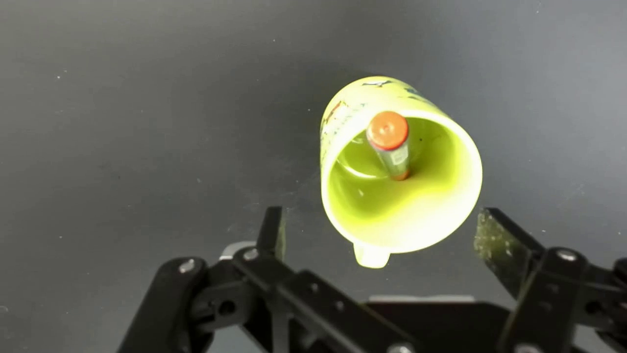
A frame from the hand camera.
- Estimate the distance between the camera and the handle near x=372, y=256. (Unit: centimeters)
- 24.4 cm
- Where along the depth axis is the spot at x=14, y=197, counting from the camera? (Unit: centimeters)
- 31.0 cm
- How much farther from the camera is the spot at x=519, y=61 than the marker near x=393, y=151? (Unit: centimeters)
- 9.7 cm
